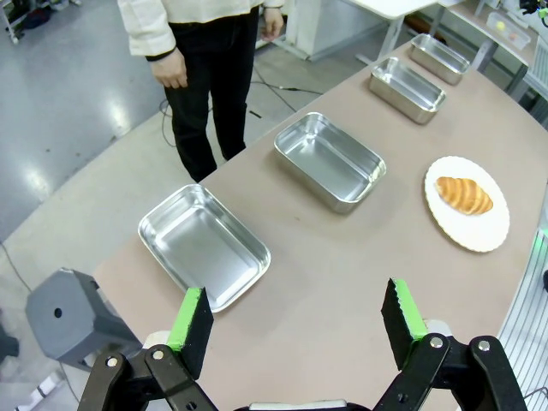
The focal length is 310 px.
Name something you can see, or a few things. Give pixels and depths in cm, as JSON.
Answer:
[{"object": "grey stool", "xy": [68, 312], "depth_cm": 79.8}, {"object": "bread", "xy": [462, 193], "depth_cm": 52.9}]

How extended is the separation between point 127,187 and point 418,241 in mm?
1497

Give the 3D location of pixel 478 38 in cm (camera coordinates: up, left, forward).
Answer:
(189.2, -226.0, 252.6)

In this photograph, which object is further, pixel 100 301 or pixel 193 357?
pixel 100 301

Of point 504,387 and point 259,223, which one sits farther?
point 259,223

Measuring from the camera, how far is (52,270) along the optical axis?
1309 mm

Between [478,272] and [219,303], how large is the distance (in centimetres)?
47.4

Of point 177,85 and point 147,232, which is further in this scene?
point 177,85

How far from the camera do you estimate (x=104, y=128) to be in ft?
5.71

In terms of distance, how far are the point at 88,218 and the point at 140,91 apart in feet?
3.20

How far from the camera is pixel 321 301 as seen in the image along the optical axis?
0.46 metres

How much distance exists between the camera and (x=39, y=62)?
2102mm

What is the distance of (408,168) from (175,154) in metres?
1.38

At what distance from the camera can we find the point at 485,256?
0.51 meters

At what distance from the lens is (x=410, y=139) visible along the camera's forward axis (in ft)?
2.08

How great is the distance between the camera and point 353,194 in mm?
547

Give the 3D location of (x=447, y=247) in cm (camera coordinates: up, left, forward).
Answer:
(-6.9, -32.4, 51.6)

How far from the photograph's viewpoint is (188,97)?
97.5 cm
